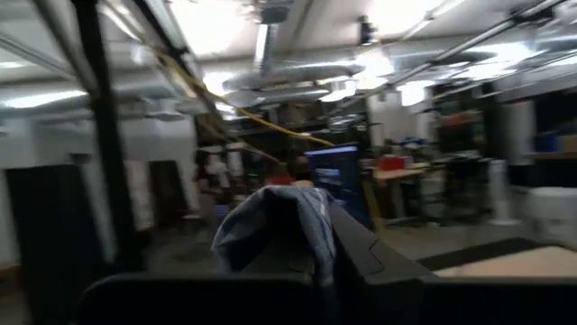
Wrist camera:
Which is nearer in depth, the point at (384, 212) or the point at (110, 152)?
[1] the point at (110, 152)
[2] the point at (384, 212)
1

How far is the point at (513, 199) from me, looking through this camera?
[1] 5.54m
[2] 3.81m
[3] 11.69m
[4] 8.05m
2

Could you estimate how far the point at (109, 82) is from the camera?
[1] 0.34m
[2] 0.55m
2

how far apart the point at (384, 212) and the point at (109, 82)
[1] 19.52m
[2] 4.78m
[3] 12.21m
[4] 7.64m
2

